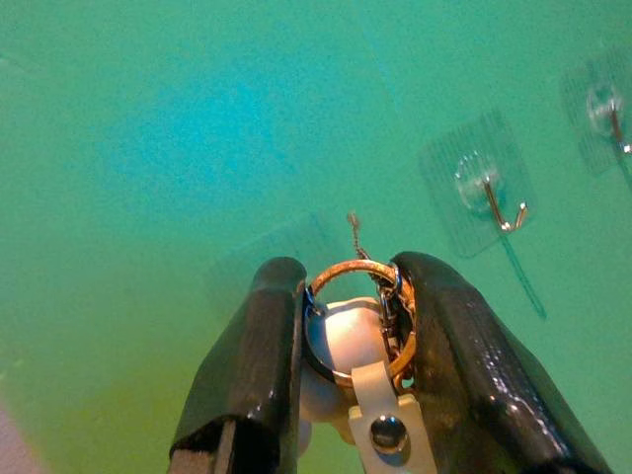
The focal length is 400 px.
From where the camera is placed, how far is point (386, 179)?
7.41 inches

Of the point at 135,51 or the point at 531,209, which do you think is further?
the point at 531,209

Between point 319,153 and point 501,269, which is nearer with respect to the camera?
point 319,153

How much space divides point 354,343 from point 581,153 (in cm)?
19.5

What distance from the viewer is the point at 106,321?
156 mm

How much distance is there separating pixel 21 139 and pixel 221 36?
86 millimetres

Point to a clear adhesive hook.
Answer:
[486,193]

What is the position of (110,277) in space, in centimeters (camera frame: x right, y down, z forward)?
(-8.1, 1.6, 15.6)

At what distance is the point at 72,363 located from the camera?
0.153 meters

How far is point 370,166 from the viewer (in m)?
0.186

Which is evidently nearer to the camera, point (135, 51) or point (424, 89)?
point (135, 51)

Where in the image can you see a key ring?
[355, 316]

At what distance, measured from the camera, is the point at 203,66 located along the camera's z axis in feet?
0.541

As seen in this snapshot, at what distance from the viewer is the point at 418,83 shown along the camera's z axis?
191 mm

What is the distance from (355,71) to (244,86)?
51 millimetres

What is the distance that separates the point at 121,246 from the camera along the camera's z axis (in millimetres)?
157

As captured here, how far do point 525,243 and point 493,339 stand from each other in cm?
16.7

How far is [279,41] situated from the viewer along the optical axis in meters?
0.173

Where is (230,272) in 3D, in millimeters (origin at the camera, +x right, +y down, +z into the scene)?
(-37, 15, 169)
